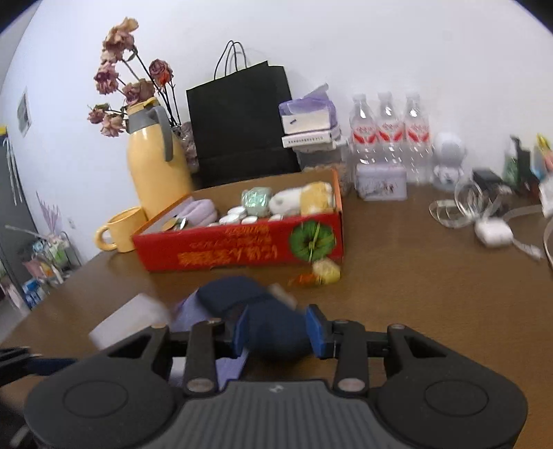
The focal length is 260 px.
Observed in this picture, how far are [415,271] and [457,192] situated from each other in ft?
1.088

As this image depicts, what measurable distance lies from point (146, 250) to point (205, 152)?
346 millimetres

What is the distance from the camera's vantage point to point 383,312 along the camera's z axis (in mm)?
236

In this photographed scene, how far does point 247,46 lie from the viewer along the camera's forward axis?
518mm

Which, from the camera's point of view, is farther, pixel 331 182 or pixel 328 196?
pixel 331 182

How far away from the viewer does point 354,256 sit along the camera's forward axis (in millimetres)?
335

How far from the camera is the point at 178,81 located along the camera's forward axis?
62.6 centimetres

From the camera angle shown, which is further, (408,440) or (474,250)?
(474,250)

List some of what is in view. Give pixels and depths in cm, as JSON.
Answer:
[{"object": "bottles", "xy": [390, 135], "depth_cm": 49.1}, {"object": "dark case", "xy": [272, 331], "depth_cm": 20.9}]

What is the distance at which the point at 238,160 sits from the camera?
590 mm

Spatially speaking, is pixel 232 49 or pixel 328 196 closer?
pixel 328 196

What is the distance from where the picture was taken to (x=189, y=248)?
0.355 m

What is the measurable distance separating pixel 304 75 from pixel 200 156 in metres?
0.339

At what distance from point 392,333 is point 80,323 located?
425 millimetres

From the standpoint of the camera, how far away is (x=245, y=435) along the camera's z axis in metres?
0.040

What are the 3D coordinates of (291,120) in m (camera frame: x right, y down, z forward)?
(0.028, -0.259, 0.478)

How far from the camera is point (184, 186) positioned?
55.0 cm

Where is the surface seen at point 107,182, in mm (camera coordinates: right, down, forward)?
(-793, -301, 983)
